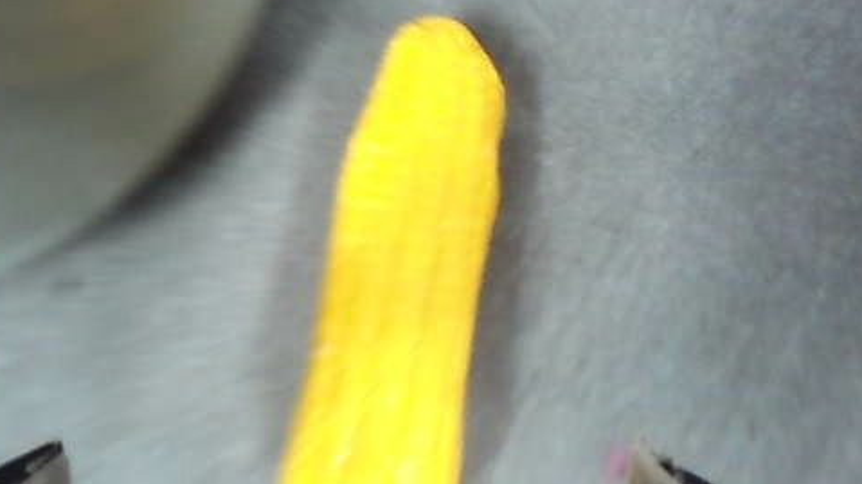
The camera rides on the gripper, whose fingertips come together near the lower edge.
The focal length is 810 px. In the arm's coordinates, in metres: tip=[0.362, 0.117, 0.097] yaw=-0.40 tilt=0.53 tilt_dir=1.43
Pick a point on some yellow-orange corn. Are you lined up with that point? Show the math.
Yellow-orange corn: pixel (369, 481)
Where the gripper would land: (395, 455)
Offset right in the picture ≈ -0.005 m
Offset up in the picture ≈ -0.005 m
Picture right, in the arm's axes = (cos(yaw), sin(yaw)) = (cos(-0.40), sin(-0.40)) = (0.921, -0.389)
Picture up, in the arm's axes = (-sin(yaw), cos(yaw)) = (0.389, 0.921)
Move = offset right · picture right + offset up · picture up = -0.005 · (0.921, -0.389) + (-0.005) · (0.389, 0.921) = (-0.007, -0.003) m
Target = tip + move = (0.362, 0.117) + (-0.007, -0.003) = (0.355, 0.114) m
Length of the move = √((-0.007)² + (-0.003)²) = 0.008 m
Lined up (within 0.02 m)? 0.008 < 0.02, so yes
